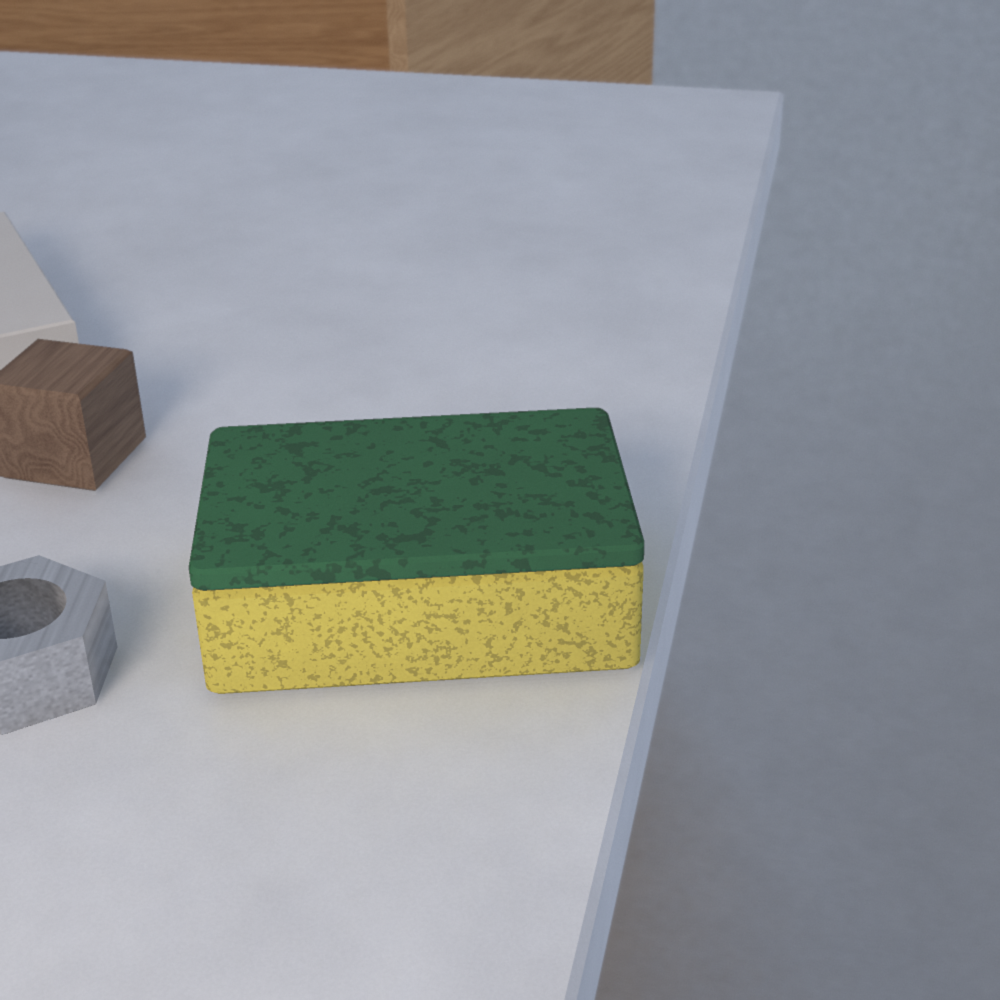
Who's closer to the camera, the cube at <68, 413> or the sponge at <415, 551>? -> The sponge.
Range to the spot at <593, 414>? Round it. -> 41 cm.
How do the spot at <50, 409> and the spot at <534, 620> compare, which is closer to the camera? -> The spot at <534, 620>.
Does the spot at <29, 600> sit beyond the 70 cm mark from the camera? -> No.
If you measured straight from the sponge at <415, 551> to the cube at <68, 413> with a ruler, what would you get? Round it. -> 14 cm.
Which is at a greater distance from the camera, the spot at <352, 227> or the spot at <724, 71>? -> The spot at <724, 71>.
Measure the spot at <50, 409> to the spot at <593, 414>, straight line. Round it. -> 15 cm.
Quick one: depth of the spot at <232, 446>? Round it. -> 40 cm.
